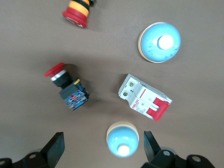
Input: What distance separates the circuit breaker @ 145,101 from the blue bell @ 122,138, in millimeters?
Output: 92 mm.
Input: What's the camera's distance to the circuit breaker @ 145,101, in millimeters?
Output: 188 mm.
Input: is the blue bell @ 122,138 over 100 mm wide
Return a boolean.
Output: False
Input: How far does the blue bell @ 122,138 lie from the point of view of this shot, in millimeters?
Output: 238 mm.
